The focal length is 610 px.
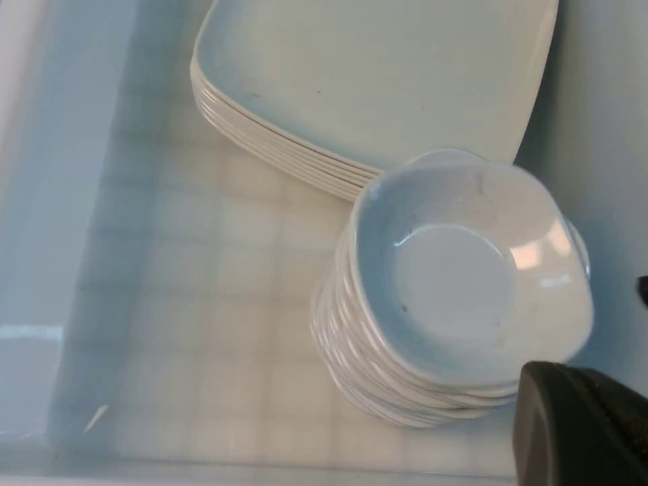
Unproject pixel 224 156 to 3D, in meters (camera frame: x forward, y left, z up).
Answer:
(0.466, 0.076, 0.065)

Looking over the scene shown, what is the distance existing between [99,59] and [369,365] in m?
0.330

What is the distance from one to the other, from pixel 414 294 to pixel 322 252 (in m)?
0.139

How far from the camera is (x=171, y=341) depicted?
408mm

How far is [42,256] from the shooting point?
0.415 metres

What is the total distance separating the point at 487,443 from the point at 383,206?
0.204m

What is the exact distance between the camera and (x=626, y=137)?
15.78 inches

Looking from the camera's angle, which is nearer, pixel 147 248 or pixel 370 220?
pixel 370 220

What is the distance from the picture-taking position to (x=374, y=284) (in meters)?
0.304

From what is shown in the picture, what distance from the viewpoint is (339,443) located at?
40.1 centimetres

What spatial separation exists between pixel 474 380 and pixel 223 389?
18.1cm

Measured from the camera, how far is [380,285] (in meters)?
0.308

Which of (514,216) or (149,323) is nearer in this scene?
(514,216)

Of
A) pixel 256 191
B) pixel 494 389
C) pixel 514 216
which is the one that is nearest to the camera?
pixel 494 389

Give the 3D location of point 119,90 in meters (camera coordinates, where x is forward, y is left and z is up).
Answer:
(0.472, 0.156, 0.117)

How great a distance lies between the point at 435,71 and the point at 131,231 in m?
0.247

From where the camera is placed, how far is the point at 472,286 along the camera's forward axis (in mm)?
329

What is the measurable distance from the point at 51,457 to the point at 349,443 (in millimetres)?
182

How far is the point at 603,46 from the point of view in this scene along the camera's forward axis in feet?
1.434

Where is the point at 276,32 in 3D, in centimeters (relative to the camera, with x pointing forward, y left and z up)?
(43.3, 3.3, 14.8)

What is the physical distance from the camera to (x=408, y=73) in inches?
17.42

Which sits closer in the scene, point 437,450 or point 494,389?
point 494,389

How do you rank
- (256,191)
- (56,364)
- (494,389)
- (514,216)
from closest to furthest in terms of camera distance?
1. (494,389)
2. (514,216)
3. (56,364)
4. (256,191)
